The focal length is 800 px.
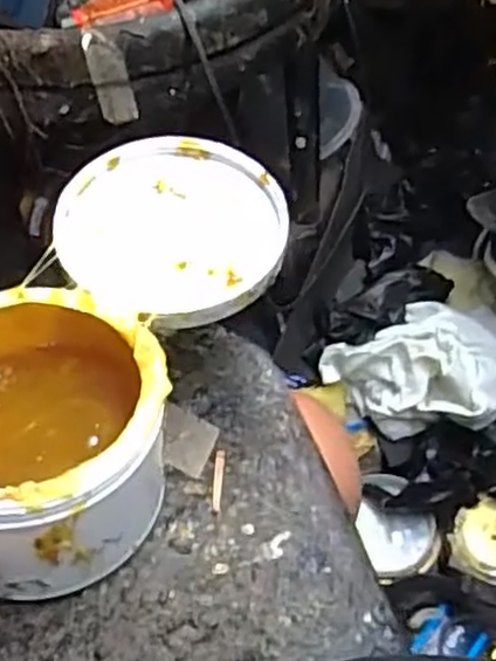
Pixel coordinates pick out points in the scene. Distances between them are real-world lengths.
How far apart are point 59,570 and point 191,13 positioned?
371mm

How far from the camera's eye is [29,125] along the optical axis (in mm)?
583

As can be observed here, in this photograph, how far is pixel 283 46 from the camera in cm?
58.5

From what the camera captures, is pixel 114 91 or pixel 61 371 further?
pixel 114 91

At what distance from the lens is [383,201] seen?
0.880 metres

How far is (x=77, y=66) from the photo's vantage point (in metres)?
0.533

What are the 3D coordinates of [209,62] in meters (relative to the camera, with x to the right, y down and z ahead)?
(-0.026, -0.186, 0.547)

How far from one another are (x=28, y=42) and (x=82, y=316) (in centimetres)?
26.8

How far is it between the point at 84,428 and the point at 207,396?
0.091 metres

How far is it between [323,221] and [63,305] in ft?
1.513

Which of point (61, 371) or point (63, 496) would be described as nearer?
point (63, 496)

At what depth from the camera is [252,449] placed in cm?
40.0

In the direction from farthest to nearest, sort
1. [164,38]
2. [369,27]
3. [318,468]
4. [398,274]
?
1. [369,27]
2. [398,274]
3. [164,38]
4. [318,468]

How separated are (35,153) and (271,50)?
19.6 centimetres

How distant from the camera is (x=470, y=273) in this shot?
0.828 m

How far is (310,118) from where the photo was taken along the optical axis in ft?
2.194

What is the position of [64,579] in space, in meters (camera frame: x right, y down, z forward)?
(-0.074, 0.100, 0.326)

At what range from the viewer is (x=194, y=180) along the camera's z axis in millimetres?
402

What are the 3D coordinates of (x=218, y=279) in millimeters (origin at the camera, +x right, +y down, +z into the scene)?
(-14, -24, 368)

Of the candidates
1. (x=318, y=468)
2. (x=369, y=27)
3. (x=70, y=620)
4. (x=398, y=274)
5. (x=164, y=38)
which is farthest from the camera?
(x=369, y=27)

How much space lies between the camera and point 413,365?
730 mm

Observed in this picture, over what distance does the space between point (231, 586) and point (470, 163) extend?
620mm

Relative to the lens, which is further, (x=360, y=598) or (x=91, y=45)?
(x=91, y=45)
